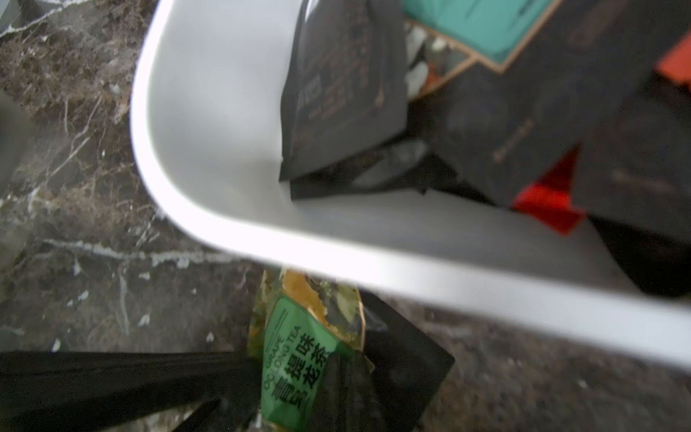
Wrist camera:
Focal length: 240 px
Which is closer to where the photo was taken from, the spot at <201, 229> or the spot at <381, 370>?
spot at <201, 229>
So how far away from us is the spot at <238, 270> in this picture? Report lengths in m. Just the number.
0.120
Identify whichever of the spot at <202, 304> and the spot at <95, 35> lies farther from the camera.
spot at <95, 35>
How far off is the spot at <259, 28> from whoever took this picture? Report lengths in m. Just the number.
0.097
